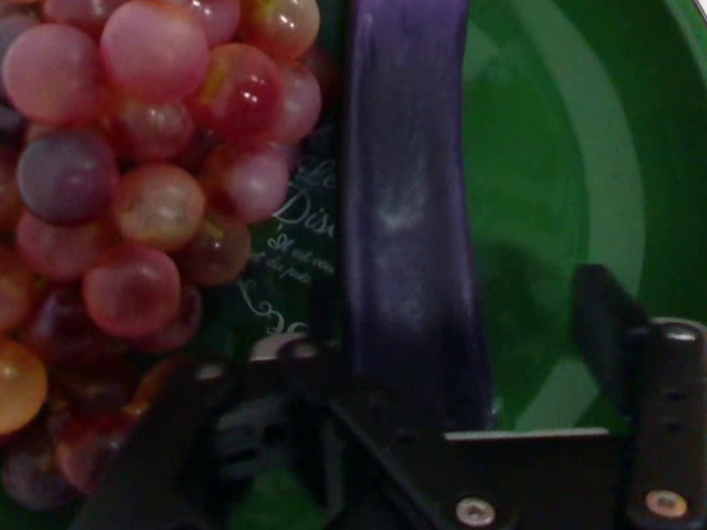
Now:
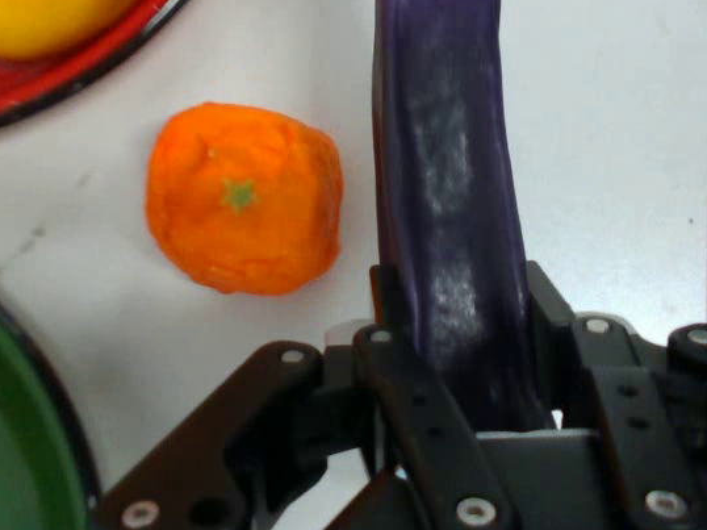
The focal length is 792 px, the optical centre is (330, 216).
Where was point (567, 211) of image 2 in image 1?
out of view
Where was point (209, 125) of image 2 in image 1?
out of view
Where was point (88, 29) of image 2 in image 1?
out of view
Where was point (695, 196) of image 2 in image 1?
out of view
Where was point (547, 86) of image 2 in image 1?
out of view
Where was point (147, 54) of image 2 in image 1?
out of view
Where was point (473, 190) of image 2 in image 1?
moved
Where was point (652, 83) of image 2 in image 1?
out of view
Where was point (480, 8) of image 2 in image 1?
moved
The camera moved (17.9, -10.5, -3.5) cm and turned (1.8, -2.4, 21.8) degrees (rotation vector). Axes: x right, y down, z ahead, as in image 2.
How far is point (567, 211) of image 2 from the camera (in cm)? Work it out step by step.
In image 1: out of view, so can't triangulate
Estimated depth ≈ 27.8 cm
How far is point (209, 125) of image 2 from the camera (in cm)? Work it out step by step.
In image 1: out of view, so can't triangulate
Estimated depth ≈ 22.6 cm
